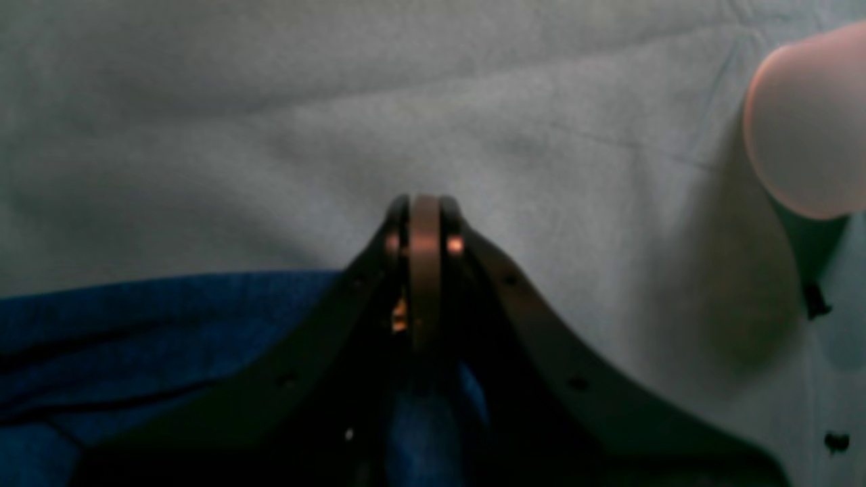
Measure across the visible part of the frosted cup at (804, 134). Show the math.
Physical span ~ 7.7 cm
Edges: (804, 40), (804, 216)
Apparent span = 216 - 40 = 176 px
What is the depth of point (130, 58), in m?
0.14
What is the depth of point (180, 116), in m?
0.14
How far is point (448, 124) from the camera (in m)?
0.15
